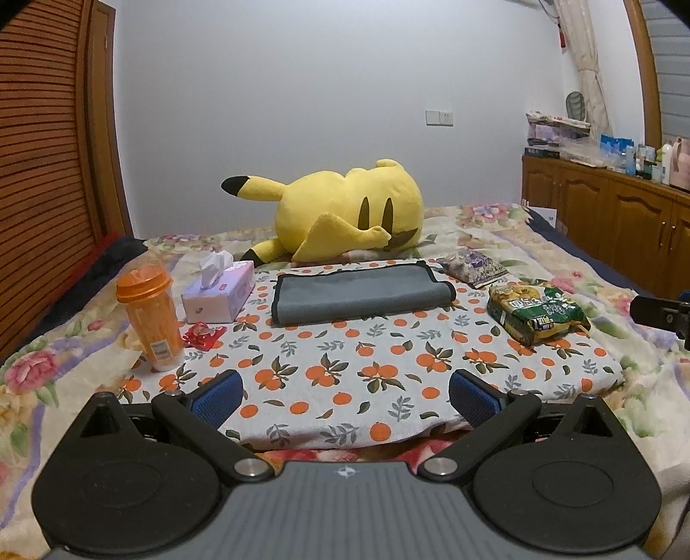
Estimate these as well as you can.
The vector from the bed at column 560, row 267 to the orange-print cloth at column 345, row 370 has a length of 65.2 cm.
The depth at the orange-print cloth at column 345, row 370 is 39.5 cm.
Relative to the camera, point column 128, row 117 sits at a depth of 141.1 cm.
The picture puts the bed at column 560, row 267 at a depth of 69.6 cm.
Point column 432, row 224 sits 103.4 cm from the camera.
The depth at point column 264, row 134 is 160.7 cm.
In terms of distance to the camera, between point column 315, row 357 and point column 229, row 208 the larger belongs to point column 229, row 208.
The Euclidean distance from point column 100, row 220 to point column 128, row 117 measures 123.1 cm.
